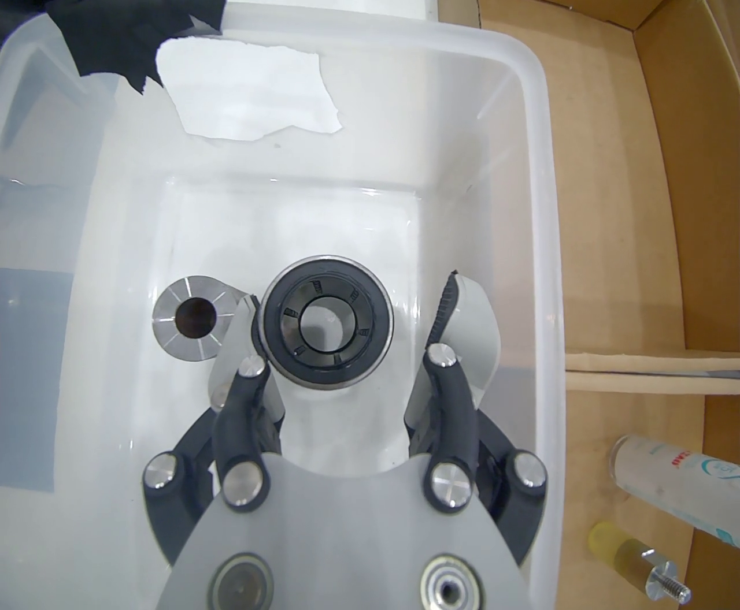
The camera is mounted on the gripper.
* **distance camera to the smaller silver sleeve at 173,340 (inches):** 5
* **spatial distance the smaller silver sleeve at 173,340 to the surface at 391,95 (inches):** 6
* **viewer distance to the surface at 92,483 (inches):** 6
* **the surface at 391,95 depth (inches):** 5
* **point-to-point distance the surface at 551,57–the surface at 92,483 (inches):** 18
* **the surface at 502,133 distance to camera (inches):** 4
